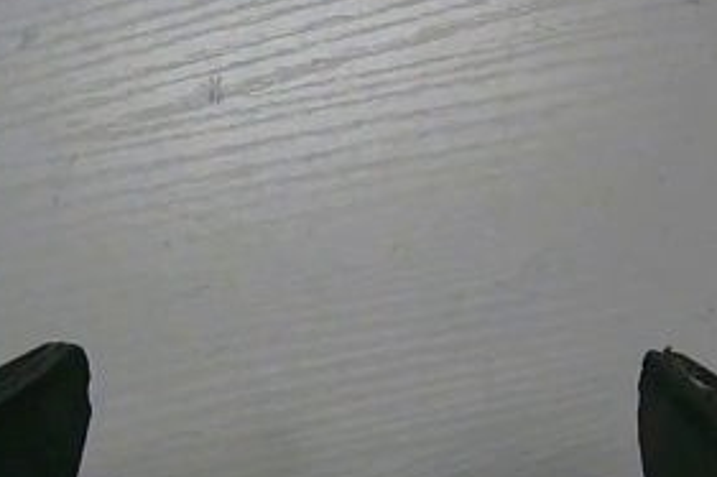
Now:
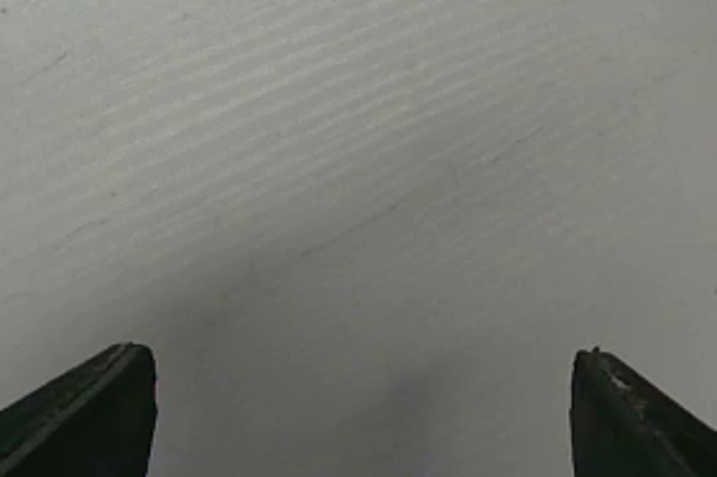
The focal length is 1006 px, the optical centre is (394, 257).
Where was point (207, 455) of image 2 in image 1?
out of view
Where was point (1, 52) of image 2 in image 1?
[155, 274]
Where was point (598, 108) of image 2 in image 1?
hidden
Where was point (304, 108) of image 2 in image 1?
[389, 376]
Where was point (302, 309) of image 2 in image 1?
out of view
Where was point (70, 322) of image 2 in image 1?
out of view
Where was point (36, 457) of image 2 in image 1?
on the gripper
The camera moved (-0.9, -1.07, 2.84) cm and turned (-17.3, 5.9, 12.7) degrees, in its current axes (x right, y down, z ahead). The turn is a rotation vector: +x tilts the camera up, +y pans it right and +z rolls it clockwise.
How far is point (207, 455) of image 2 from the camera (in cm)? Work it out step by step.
In image 1: out of view, so can't triangulate
Depth by eye ≈ 23.4 cm
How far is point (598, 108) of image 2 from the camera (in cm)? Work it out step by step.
In image 1: hidden, so can't triangulate
Depth by eye ≈ 23.0 cm
